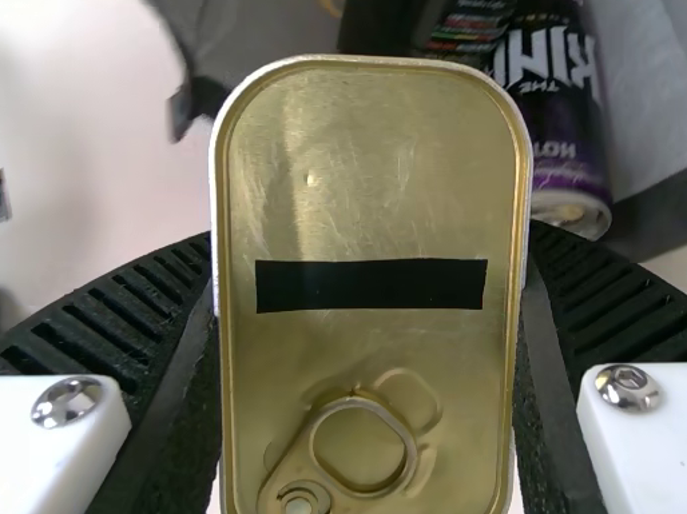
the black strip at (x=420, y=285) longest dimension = 1.6 inches
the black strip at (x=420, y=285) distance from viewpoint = 3.7 inches
